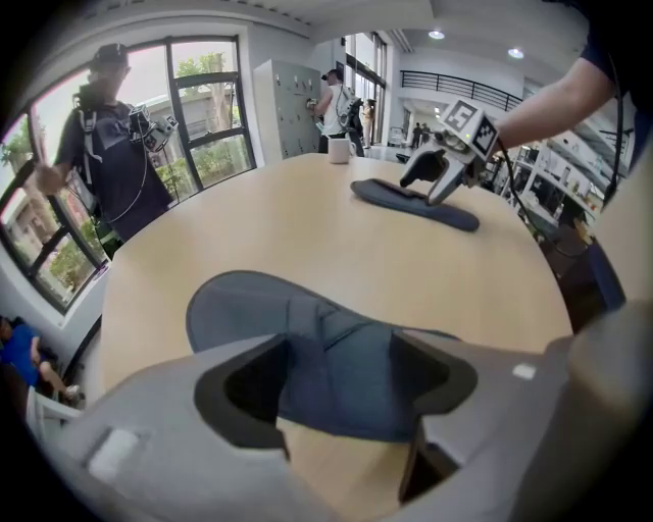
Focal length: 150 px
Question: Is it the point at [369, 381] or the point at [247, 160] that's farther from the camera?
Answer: the point at [247, 160]

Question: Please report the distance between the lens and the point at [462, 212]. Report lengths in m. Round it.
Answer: 0.23 meters

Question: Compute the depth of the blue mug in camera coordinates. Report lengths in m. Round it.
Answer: not in frame

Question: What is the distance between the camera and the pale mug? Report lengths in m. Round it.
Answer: 0.50 meters

